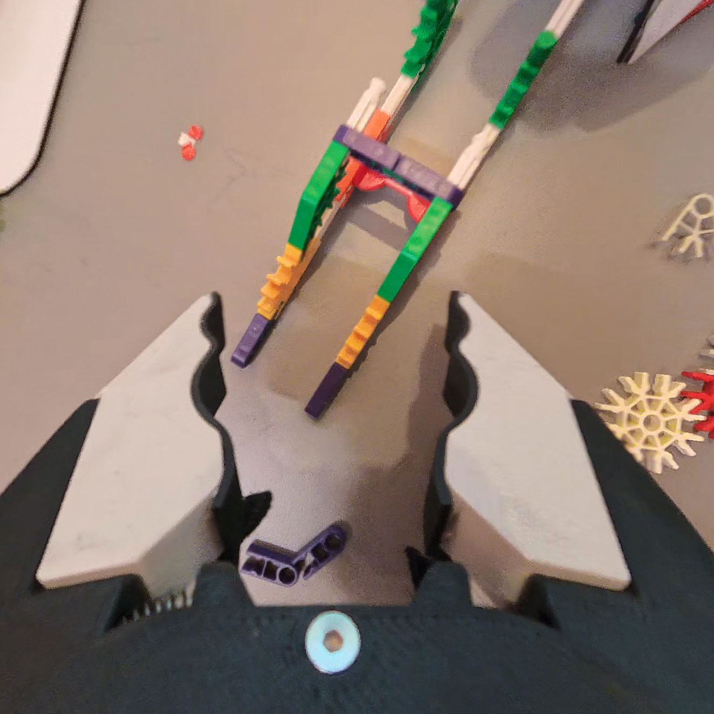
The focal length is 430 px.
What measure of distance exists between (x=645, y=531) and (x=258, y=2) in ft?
0.738

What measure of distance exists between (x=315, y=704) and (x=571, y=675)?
0.027m

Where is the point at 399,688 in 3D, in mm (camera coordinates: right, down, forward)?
(4, 35, 47)

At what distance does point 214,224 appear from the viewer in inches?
7.12

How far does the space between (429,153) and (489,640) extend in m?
0.172

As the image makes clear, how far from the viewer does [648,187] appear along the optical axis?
0.572 feet

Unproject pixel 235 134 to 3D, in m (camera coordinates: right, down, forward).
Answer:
(-0.053, -0.095, 0.179)

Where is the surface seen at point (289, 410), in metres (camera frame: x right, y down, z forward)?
(-0.029, 0.022, 0.182)

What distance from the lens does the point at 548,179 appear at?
0.577 feet

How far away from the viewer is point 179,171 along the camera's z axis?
0.592 feet

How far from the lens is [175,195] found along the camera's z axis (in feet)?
0.593

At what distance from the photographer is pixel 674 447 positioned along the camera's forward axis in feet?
0.579

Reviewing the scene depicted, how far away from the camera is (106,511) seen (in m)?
0.067

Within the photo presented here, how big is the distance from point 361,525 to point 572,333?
0.378 ft

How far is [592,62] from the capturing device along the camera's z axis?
0.570ft

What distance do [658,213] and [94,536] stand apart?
21.0cm

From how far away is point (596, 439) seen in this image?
8.3 centimetres
